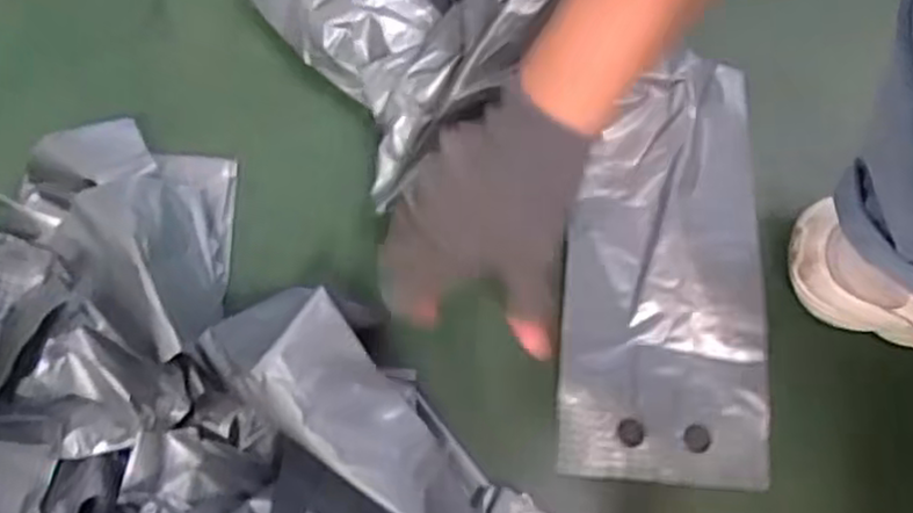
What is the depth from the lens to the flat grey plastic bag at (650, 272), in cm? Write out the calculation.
Edges: (664, 67), (664, 485)
Real size across the view ≈ 28.8 cm
Apparent size = 485 − 67 = 418 px
Focal length ≈ 830 px
Depth = focal length × real size / apparent size = 830 × 28.8 / 418 = 57.2 cm
